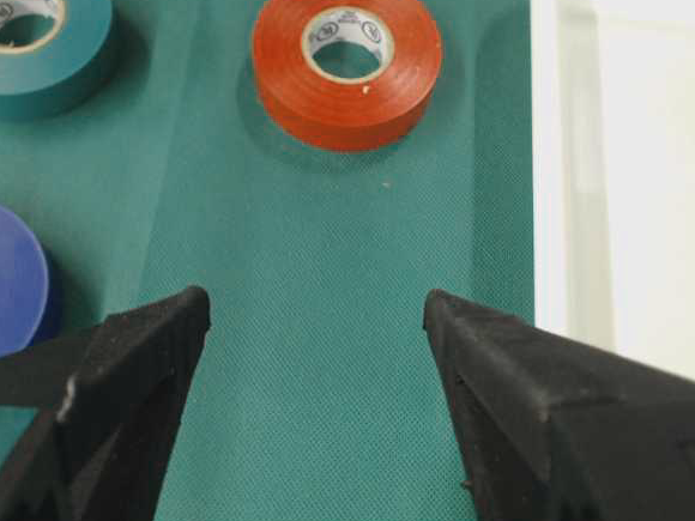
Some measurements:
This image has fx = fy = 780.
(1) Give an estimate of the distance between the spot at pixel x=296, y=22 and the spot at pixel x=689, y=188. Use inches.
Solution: 6.6 inches
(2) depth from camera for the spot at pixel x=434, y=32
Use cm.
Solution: 31.0 centimetres
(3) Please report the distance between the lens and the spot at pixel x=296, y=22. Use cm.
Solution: 30.8 centimetres
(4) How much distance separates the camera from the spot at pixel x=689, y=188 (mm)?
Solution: 310 millimetres
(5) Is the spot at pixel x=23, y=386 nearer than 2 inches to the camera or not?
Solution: no
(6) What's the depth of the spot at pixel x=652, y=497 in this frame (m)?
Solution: 0.078 metres
